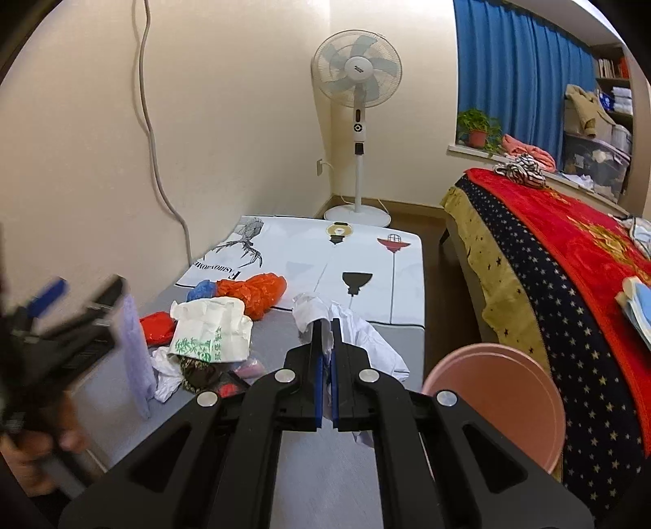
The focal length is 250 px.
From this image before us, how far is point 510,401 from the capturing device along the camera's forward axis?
288mm

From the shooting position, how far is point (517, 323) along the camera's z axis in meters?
0.382

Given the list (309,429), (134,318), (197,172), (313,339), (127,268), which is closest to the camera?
(309,429)

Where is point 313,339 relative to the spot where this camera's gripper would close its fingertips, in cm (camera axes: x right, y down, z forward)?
(-0.6, -0.6, -2.7)

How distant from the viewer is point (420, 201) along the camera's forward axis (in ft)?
4.965

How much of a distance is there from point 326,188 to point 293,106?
669mm

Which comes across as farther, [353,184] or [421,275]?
[353,184]

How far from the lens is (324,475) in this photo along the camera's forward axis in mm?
184

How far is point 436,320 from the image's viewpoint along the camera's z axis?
852 millimetres

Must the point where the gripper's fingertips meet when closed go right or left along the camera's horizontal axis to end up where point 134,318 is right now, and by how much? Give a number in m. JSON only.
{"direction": "left", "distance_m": 0.195}

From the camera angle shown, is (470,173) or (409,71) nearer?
(470,173)

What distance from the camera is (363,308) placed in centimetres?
39.1

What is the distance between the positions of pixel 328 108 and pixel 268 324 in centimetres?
139.2

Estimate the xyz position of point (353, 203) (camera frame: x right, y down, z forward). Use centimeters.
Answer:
(18.4, -42.1, 161.5)

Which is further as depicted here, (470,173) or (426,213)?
(426,213)

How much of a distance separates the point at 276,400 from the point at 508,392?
42.6 cm

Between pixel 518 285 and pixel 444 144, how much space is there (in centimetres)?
121.4

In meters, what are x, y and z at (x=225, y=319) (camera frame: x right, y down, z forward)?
(-0.132, 0.068, 0.308)

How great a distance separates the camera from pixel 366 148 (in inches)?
55.23

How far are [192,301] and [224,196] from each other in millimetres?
361

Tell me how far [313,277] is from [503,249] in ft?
1.518

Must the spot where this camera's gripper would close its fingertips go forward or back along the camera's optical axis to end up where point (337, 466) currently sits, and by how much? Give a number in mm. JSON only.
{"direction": "forward", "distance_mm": 64}

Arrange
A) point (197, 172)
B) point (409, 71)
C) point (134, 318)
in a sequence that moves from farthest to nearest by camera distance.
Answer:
point (409, 71), point (197, 172), point (134, 318)

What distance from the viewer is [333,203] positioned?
1.594 m

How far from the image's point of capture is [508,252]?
1.553ft

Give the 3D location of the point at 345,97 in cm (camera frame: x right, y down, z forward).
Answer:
(10.1, -85.8, 104.9)

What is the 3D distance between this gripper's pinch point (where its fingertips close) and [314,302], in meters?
0.020
